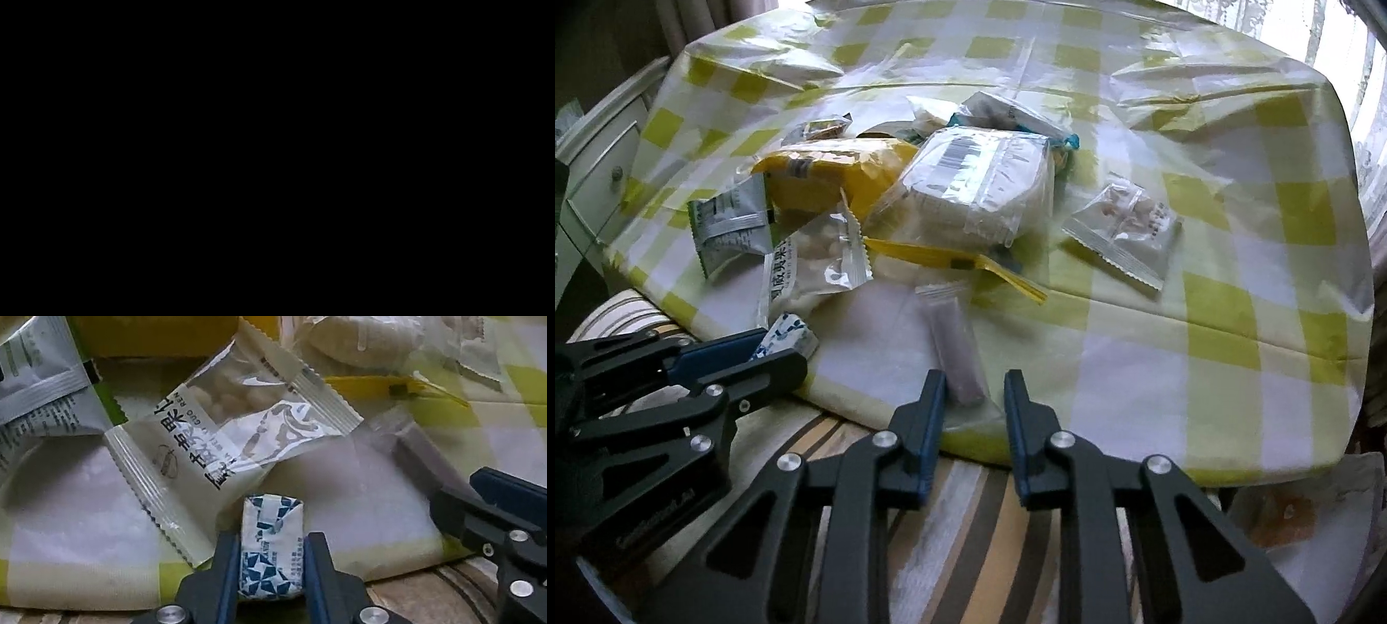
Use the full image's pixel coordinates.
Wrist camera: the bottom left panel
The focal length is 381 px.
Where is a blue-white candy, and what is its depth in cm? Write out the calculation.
Pixel: (271, 543)
Edges: (270, 601), (271, 494)
Apparent size = √((271 - 270)² + (601 - 494)²) = 107 px
Real size ≈ 3.5 cm
Depth = focal length · real size / apparent size = 381 · 3.5 / 107 = 12.5 cm
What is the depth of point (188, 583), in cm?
9.1
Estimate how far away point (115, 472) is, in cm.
13.6
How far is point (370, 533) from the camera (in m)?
0.14
